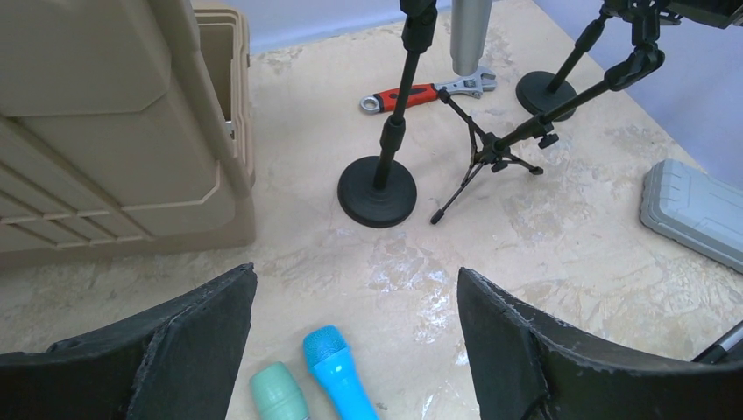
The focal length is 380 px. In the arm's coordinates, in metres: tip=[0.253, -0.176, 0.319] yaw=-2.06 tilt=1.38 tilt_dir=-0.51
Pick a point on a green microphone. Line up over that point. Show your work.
Green microphone: at (274, 388)
Going straight down, the gripper lands at: (336, 370)
Gap right in the image ≈ -0.059 m
Gap up in the image ≈ -0.018 m
Image right, in the arm's axes = (cos(yaw), sin(yaw)) = (cos(-2.06), sin(-2.06)) = (-0.470, -0.883)
Image up, in the arm's axes = (-sin(yaw), cos(yaw)) = (0.883, -0.470)
Move = gap right × image right + gap up × image up = -0.059 × (-0.470, -0.883) + (-0.018) × (0.883, -0.470) = (0.012, 0.061) m
New position = tip + move = (0.253, -0.176) + (0.012, 0.061) = (0.265, -0.115) m
Length of the move = √(0.012² + 0.061²) = 0.062 m
Already lined up (within 0.02 m)? 0.062 ≥ 0.02, so no
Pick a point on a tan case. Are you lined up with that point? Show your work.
Tan case: at (127, 174)
Going straight down, the gripper lands at: (336, 370)
Gap right in the image ≈ -0.113 m
Gap up in the image ≈ 0.055 m
Image right, in the arm's axes = (cos(yaw), sin(yaw)) = (cos(-2.06), sin(-2.06)) = (-0.470, -0.883)
Image up, in the arm's axes = (-sin(yaw), cos(yaw)) = (0.883, -0.470)
Move = gap right × image right + gap up × image up = -0.113 × (-0.470, -0.883) + 0.055 × (0.883, -0.470) = (0.102, 0.074) m
New position = tip + move = (0.253, -0.176) + (0.102, 0.074) = (0.355, -0.102) m
Length of the move = √(0.102² + 0.074²) = 0.126 m
Lined up (within 0.02 m)? 0.126 ≥ 0.02, so no
